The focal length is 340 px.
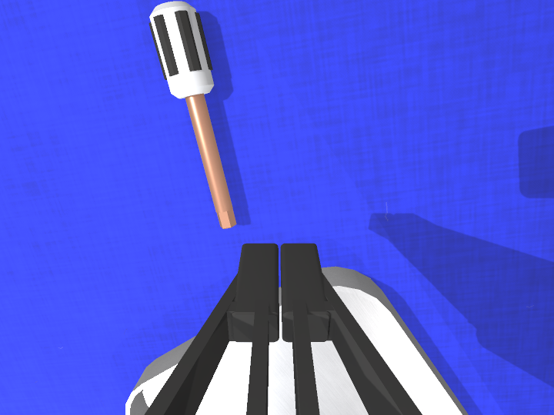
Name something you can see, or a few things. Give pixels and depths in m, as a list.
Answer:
- screwdriver (191,84): 0.161 m

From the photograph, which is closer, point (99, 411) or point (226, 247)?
point (226, 247)

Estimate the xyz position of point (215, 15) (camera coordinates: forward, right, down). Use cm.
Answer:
(17.1, -3.0, -9.5)

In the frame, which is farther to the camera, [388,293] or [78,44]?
[388,293]

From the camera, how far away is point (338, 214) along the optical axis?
0.650 feet

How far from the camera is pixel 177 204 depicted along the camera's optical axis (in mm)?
204

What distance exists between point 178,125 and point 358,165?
10.1 centimetres

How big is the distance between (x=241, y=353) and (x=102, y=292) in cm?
10.1

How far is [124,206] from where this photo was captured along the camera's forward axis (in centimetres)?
20.7

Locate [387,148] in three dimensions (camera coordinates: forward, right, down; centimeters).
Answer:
(18.4, 5.9, -3.2)

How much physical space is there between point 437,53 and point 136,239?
197mm

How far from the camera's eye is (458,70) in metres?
0.170

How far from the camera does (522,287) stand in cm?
20.3

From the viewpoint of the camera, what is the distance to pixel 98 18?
17.5cm

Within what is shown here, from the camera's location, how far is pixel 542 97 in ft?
0.560

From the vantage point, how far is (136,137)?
0.193m

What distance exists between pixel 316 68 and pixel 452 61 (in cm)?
6.7

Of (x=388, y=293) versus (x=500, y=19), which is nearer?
(x=500, y=19)
